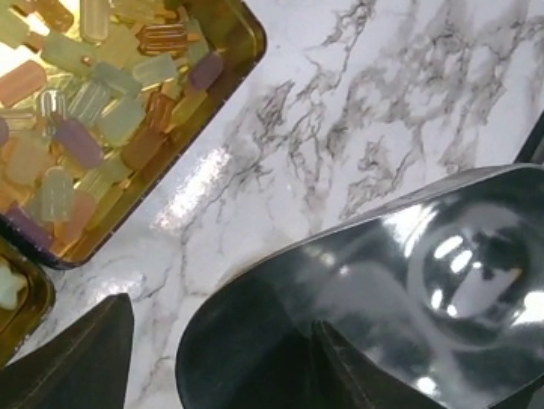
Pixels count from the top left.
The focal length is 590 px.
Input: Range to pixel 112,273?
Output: 323 millimetres
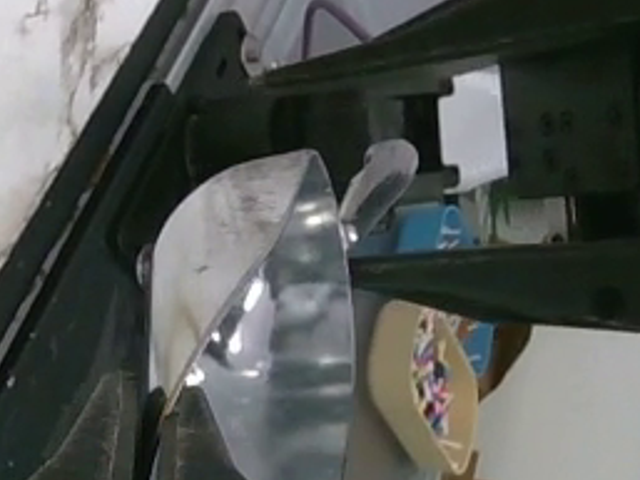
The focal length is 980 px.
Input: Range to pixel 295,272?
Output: 181 millimetres
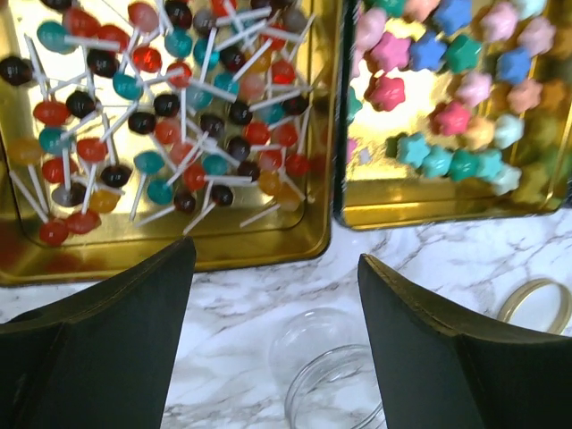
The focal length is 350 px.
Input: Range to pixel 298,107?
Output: 207 millimetres
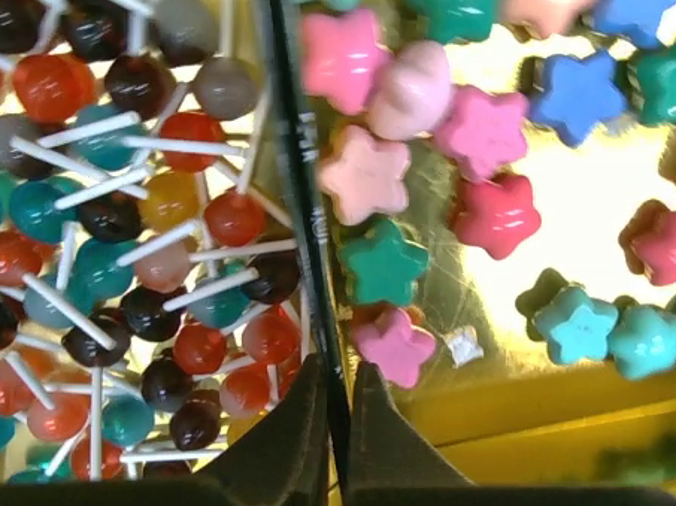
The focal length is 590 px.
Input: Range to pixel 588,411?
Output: 186 millimetres
